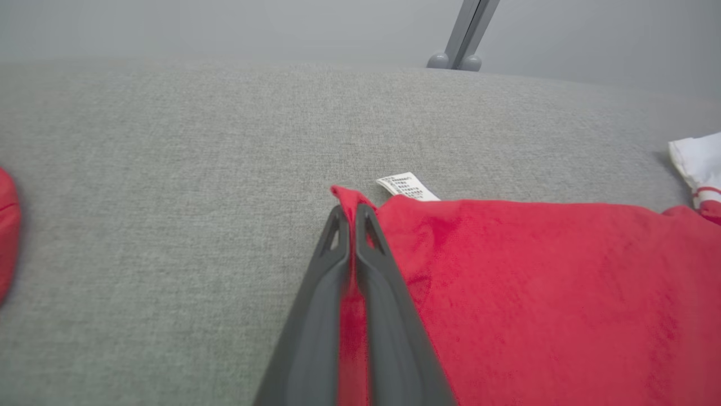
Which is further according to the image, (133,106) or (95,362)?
(133,106)

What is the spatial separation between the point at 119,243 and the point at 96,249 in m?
0.010

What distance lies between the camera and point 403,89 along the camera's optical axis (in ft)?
0.764

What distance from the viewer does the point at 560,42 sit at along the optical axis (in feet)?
1.695

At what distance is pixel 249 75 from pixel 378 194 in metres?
0.161

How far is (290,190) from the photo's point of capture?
0.503 ft

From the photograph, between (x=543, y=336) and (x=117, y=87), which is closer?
(x=543, y=336)

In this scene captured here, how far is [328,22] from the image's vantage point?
0.475m

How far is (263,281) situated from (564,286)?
0.474ft

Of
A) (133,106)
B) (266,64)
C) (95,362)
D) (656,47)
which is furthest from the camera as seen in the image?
(656,47)

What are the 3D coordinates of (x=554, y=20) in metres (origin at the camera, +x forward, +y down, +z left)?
(0.483, -0.318, -0.358)

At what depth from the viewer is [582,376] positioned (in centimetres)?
11.0

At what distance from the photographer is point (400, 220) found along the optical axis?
5.50 inches

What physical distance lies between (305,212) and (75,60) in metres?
0.276

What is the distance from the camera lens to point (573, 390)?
10.7 centimetres

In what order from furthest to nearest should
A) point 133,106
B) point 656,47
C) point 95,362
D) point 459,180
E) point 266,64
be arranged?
point 656,47 > point 266,64 > point 133,106 > point 459,180 > point 95,362

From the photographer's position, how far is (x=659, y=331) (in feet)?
0.402

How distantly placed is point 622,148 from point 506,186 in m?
0.125

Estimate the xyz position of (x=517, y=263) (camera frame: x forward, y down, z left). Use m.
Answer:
(0.137, 0.035, -0.080)

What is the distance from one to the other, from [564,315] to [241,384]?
142 mm

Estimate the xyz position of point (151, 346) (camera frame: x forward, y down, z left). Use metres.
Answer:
(0.104, 0.060, 0.081)

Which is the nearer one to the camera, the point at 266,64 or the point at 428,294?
the point at 428,294

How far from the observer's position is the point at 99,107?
0.612 ft
